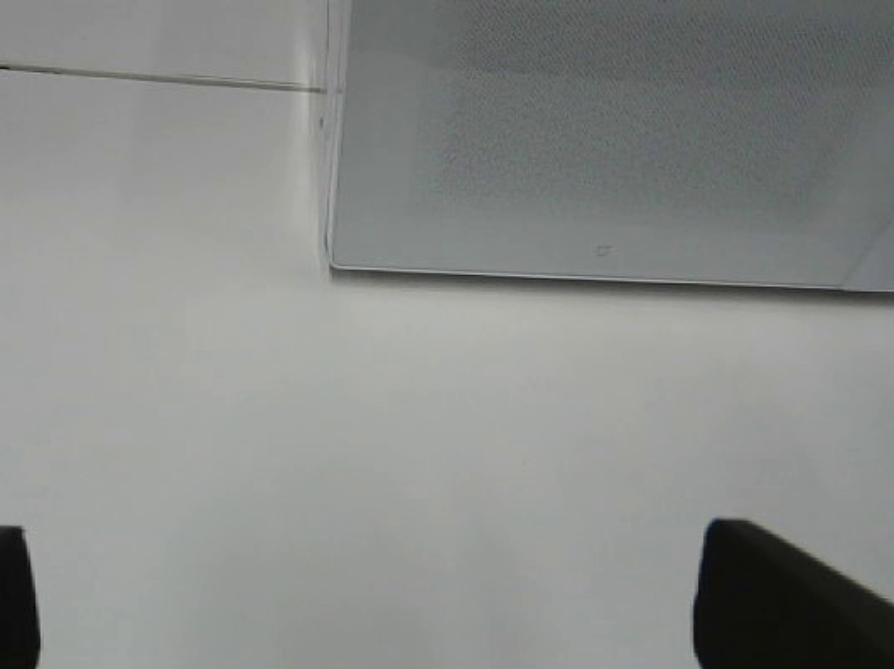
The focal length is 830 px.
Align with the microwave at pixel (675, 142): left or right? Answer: right
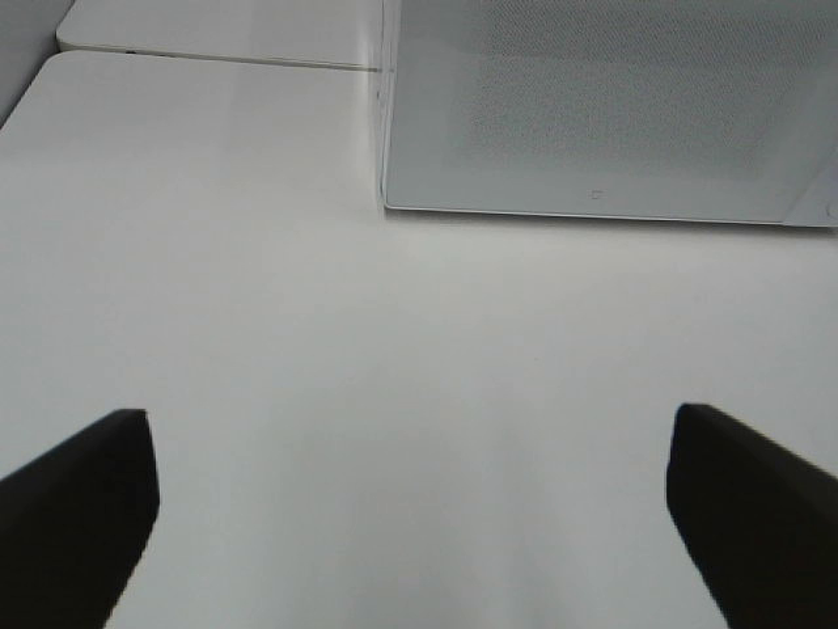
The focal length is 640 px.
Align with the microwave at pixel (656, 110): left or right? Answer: right
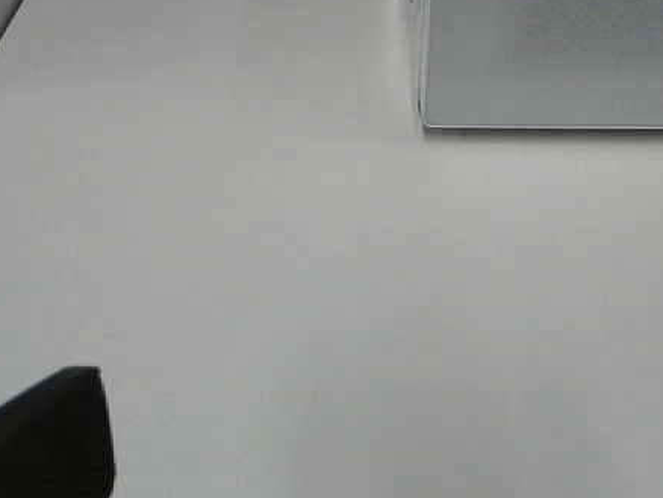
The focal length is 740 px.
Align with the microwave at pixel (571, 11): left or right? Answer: right
